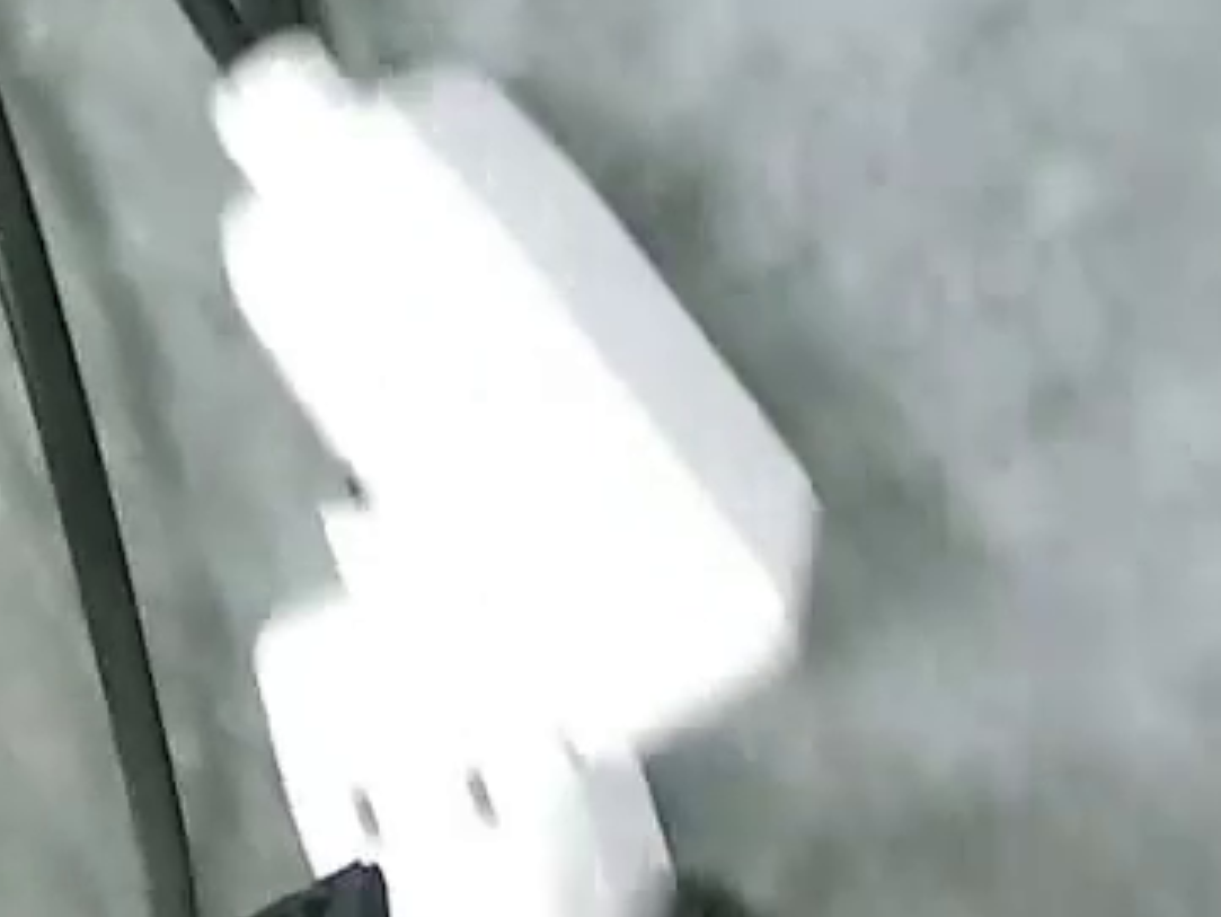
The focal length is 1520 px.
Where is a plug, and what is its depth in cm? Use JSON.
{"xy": [573, 472], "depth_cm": 11.5}
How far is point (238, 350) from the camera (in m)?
0.147
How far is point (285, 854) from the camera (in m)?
0.174
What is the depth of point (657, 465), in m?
0.114
